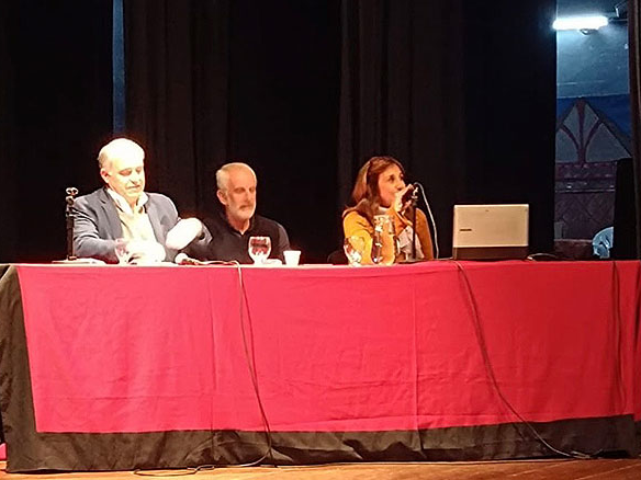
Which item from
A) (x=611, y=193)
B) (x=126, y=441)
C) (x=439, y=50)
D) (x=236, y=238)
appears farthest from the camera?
(x=611, y=193)

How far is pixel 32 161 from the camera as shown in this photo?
6.79 meters

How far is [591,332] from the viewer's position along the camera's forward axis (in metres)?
4.42

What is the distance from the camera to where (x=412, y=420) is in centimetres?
427

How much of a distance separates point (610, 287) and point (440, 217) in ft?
6.53

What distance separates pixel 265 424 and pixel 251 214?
102 centimetres

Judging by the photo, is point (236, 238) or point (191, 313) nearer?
point (191, 313)

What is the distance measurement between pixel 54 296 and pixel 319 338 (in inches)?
34.1

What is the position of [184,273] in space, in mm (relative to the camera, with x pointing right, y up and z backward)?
(-428, -106, -4034)

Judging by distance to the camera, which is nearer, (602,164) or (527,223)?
(527,223)

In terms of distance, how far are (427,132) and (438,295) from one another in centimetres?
214

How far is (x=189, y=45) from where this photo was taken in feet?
21.3

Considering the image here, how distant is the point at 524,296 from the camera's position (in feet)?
14.3

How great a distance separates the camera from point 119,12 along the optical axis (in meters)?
7.26

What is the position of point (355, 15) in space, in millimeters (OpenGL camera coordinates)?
(169, 1100, -6287)

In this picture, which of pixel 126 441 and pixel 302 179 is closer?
pixel 126 441

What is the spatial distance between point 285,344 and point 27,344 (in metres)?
0.82

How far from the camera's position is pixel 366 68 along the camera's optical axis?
246 inches

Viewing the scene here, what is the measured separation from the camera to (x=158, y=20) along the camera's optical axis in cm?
639

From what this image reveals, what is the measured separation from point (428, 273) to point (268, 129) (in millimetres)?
2733

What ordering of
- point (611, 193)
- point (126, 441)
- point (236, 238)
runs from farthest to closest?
point (611, 193)
point (236, 238)
point (126, 441)

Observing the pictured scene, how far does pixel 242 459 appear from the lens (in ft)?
13.6

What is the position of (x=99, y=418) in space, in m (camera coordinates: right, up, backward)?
(-0.69, -0.56, -4.00)
